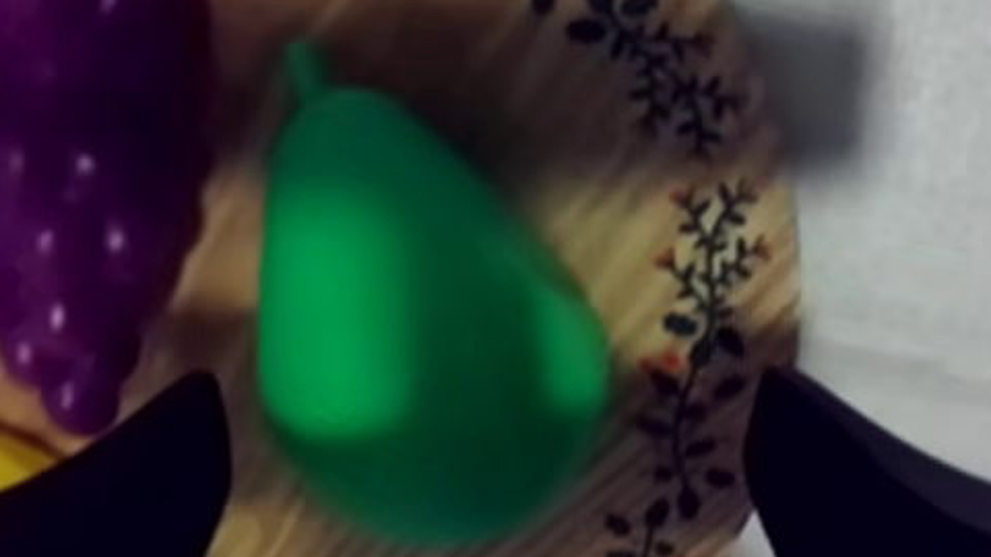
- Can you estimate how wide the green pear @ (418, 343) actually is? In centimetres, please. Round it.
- Approx. 7 centimeters
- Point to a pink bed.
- This photo doesn't show any pink bed.
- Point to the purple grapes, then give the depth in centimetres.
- (54, 155), 13 centimeters
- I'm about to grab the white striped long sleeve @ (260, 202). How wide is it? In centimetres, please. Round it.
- I don't see the white striped long sleeve anywhere in the frame.
